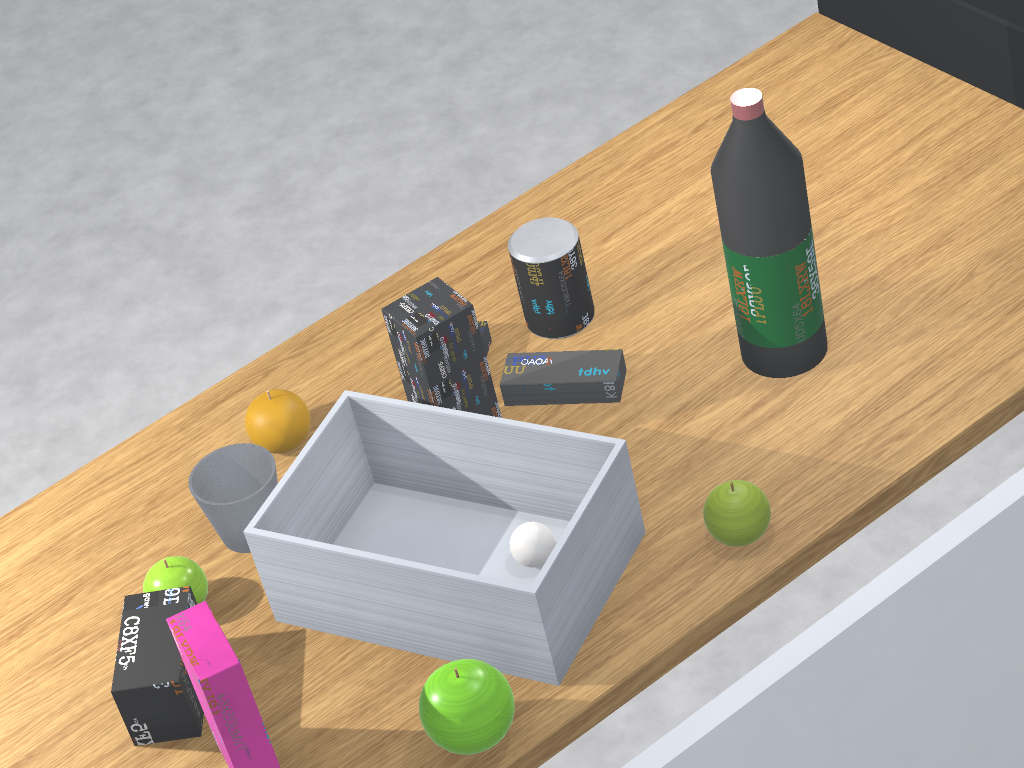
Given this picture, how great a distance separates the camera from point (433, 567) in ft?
6.998

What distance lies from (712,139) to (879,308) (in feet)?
1.227

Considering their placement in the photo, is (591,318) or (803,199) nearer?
(803,199)

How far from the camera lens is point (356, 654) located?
2.239 m

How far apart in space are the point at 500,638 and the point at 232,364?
1641 mm

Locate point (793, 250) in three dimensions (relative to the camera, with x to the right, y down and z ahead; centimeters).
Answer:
(27.1, -12.8, 232.2)

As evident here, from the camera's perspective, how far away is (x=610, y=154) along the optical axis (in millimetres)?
2766

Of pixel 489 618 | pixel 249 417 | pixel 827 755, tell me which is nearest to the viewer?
pixel 827 755

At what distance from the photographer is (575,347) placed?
8.255 ft

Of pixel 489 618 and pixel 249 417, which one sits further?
pixel 249 417

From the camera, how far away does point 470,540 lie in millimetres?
2322

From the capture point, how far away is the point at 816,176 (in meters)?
2.661

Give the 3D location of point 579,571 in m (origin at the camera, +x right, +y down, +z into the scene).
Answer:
(0.060, 0.168, 2.164)

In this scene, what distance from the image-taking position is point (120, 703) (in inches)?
85.28

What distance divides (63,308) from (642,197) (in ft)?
4.929

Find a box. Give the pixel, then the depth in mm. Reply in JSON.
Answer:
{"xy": [440, 350], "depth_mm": 2307}

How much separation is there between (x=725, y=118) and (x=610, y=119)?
125.9 cm

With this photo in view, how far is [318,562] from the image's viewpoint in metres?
2.197

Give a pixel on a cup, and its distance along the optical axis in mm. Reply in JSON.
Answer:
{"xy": [233, 489], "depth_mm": 2399}
